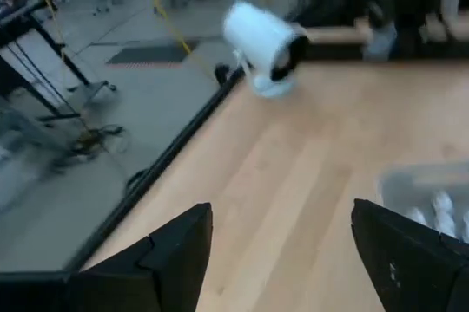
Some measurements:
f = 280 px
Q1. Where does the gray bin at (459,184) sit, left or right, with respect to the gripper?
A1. right

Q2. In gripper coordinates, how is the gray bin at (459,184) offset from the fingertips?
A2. right by 8.9 inches, down by 3.2 inches and forward by 7.7 inches

